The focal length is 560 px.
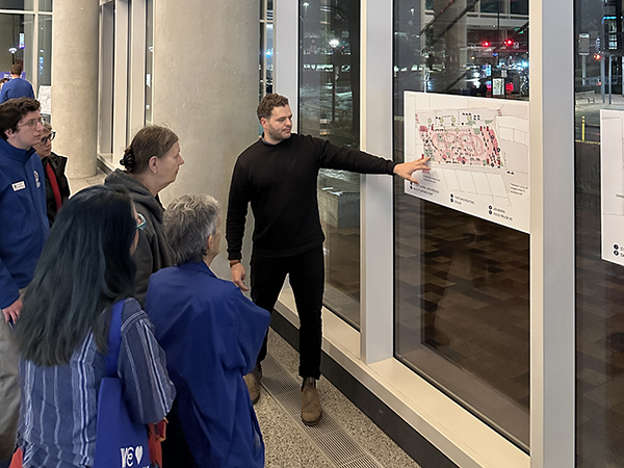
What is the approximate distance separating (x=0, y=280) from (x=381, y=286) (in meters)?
2.01

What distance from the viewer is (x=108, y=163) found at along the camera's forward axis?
1176 cm

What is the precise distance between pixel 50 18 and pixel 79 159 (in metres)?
5.07

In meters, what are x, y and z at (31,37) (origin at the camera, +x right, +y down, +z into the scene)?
(-6.84, -4.78, 13.79)

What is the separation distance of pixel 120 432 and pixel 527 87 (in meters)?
1.90

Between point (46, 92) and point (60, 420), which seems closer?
point (60, 420)

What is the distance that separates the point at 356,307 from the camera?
156 inches

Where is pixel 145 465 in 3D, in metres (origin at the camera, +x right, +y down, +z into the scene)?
(-0.44, 0.62, 1.50)

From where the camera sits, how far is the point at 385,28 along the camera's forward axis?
3.18 meters

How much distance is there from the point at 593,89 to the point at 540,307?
79 centimetres

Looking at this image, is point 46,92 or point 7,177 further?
point 46,92

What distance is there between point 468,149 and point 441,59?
1.86ft

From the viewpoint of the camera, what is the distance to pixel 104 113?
1252 cm

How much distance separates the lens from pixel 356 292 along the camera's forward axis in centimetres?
401

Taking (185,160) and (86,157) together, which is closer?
(185,160)

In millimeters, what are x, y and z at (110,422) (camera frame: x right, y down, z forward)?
(-500, 469, 1403)

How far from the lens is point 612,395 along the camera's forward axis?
83.0 inches

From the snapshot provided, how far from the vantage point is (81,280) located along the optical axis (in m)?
1.39

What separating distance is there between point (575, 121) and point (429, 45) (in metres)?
1.13

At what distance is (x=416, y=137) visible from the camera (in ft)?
9.87

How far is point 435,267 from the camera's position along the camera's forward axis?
3113 mm

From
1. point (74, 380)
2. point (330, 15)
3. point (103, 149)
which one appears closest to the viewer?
point (74, 380)

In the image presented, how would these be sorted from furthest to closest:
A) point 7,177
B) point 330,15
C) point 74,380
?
1. point 330,15
2. point 7,177
3. point 74,380
